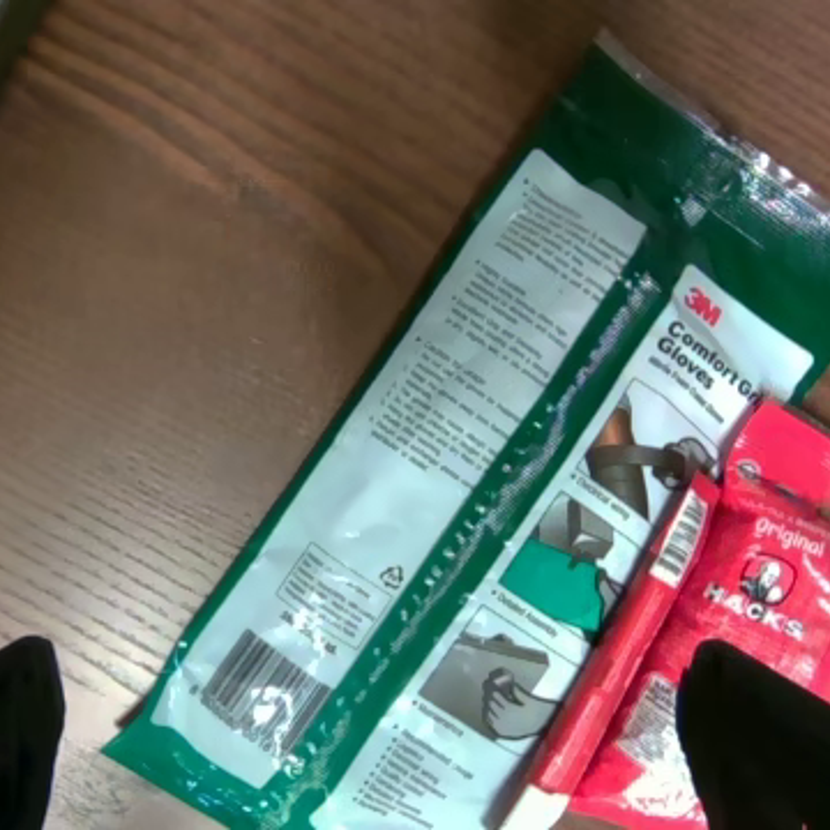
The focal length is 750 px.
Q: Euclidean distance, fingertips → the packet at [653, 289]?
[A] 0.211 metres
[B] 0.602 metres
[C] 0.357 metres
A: A
